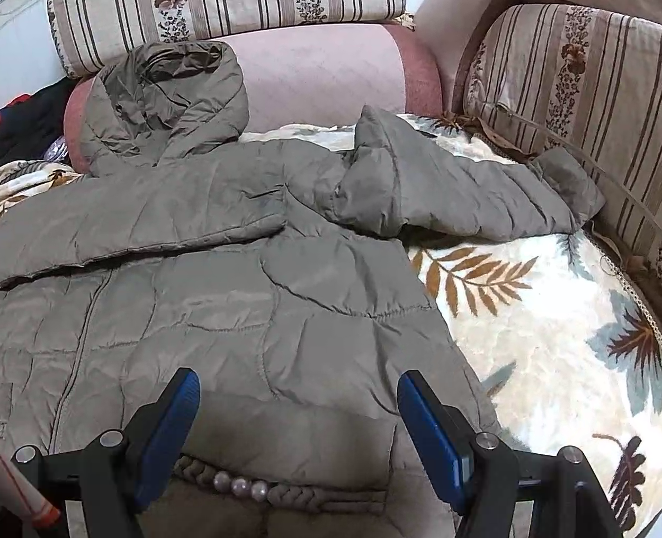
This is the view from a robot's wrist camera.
Tell me the distance from the viewpoint to the pink bolster at pixel 330,74. 53.8 centimeters
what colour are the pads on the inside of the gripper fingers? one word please blue
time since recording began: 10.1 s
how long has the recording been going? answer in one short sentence it's been going for 10.1 seconds.
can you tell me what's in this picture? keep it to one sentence a grey padded jacket is spread out on a leafy patterned cover with cushions behind it, and two gripper fingers reach in from the bottom.
Is the point at 114,440 in front of the point at 407,317, as seen from the camera? yes
The point at 177,105 and the point at 241,472: which is further from the camera? the point at 177,105
camera to the point at 430,144 distance pls 37.1 centimeters
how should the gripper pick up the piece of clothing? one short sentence pinch a fold of the fabric gently and lift slowly so it doesn't snag or tear.
